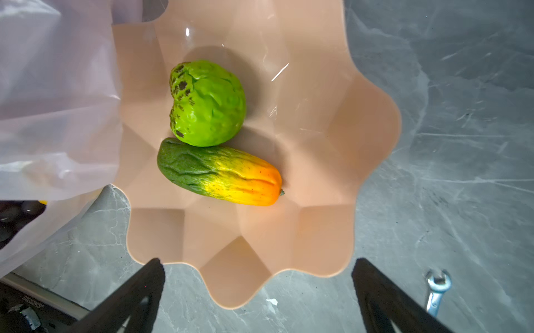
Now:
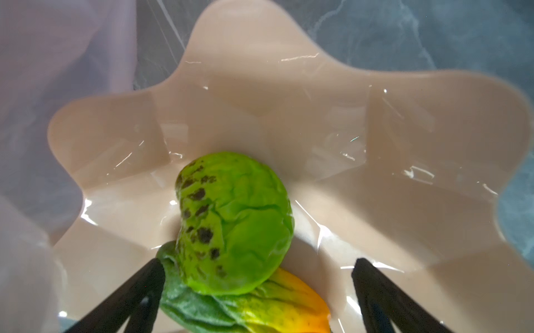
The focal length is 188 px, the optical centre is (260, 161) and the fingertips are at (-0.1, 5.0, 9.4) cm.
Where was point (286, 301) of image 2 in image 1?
[245, 159]
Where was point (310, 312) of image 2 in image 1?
[261, 166]
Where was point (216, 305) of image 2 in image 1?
[198, 161]
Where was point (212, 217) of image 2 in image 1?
[188, 79]
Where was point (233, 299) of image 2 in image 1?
[208, 156]
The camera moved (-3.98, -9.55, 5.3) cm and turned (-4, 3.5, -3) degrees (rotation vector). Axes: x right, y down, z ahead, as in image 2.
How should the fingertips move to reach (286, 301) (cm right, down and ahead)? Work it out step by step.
Match in image 1: (245, 159)
Lens distortion: small
Without the rotation = (245, 159) rotated by (4, -3.5, 3) degrees = (234, 145)
Parallax in y = 145 - 301 = -156 px
Pixels from centre = 145 - 161 = -16 px
Depth = (focal length × move down - pixels from centre × move ahead) / parallax = (188 × (-9.55) - (-16) × 5.3) / (-156) = (-1795.4 - (-84.8)) / (-156) = -1710.6 / (-156) = 11.0 cm
Right of the camera ≈ 1.5 cm
Down from the camera ≈ 7.7 cm
Offset = (right, down, depth) - fingertips = (1.5, 7.7, 11.0) - (-0.1, 5.0, 9.4) = (1.6, 2.7, 1.6) cm
Between the fingers? no
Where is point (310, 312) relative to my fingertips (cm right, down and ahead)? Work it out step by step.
Match in image 1: (261, 166)
Lens distortion: small
Without the rotation = (261, 166) rotated by (4, -3.5, 3) degrees = (250, 153)
Parallax in y = 153 - 312 = -159 px
Pixels from centre = 153 - 161 = -8 px
Depth = (focal length × move down - pixels from centre × move ahead) / parallax = (188 × (-9.55) - (-8) × 5.3) / (-159) = (-1795.4 - (-42.4)) / (-159) = -1753 / (-159) = 11.0 cm
Right of the camera ≈ 3.0 cm
Down from the camera ≈ 8.3 cm
Offset = (right, down, depth) - fingertips = (3.0, 8.3, 11.0) - (-0.1, 5.0, 9.4) = (3.1, 3.3, 1.6) cm
Between the fingers? no
